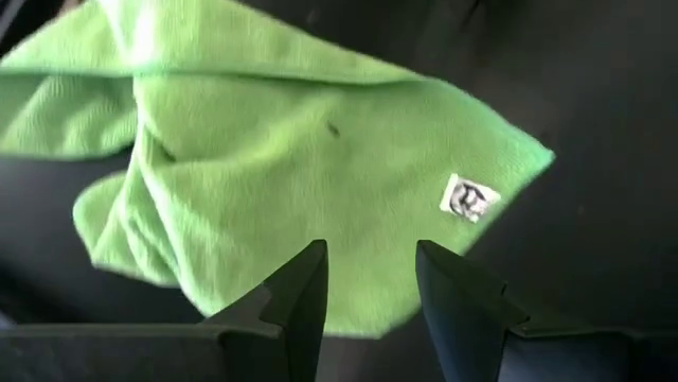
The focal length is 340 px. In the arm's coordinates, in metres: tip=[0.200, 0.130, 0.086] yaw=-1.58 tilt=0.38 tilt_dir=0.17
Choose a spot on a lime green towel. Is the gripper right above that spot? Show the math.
Lime green towel: at (265, 159)
Where the gripper would land: (371, 232)
Offset right in the image ≈ -0.052 m
Offset up in the image ≈ 0.038 m
Image right, in the arm's axes = (cos(yaw), sin(yaw)) = (cos(-1.58), sin(-1.58)) = (-0.009, -1.000)
Image up, in the arm's axes = (-sin(yaw), cos(yaw)) = (1.000, -0.009)
Move = offset right × image right + offset up × image up = -0.052 × (-0.009, -1.000) + 0.038 × (1.000, -0.009) = (0.038, 0.052) m
New position = tip + move = (0.200, 0.130) + (0.038, 0.052) = (0.238, 0.182) m
Distance to move = √(0.038² + 0.052²) = 0.064 m
Lined up (within 0.02 m)? 0.064 ≥ 0.02, so no
